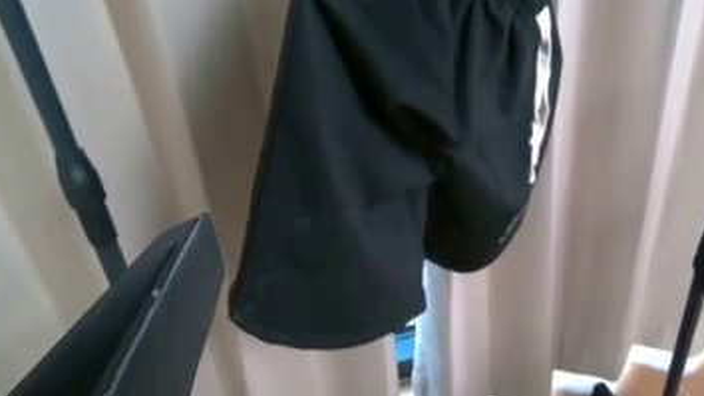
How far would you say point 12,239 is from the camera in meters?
0.881

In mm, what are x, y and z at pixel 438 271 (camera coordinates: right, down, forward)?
(138, 117, 1018)

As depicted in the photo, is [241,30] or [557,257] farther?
[557,257]

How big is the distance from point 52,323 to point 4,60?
39.6 cm

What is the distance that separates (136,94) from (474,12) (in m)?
0.444

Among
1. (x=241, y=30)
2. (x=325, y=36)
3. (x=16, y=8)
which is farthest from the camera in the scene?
(x=241, y=30)

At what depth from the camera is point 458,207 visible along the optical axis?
0.731 meters

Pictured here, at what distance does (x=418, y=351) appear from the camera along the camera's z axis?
1.192 m

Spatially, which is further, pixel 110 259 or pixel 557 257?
pixel 557 257

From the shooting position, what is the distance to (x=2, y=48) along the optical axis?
0.752m

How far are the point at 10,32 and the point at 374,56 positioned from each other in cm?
28.6

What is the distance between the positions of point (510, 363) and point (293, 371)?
430mm

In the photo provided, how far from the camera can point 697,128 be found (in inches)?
42.66

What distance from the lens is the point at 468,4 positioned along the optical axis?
1.770 ft

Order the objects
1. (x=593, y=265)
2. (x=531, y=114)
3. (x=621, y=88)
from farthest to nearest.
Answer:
(x=593, y=265), (x=621, y=88), (x=531, y=114)

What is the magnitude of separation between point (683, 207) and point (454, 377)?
535mm

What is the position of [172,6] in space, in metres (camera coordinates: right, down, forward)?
(-0.193, -0.205, 0.749)

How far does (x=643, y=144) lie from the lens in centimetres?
99.8

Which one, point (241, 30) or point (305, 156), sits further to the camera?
point (241, 30)

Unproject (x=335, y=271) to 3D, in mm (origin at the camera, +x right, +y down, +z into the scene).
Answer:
(-13, 61, 538)

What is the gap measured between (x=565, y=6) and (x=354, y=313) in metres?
0.515

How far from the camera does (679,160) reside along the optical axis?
1126 millimetres

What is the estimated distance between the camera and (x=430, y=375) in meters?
1.193
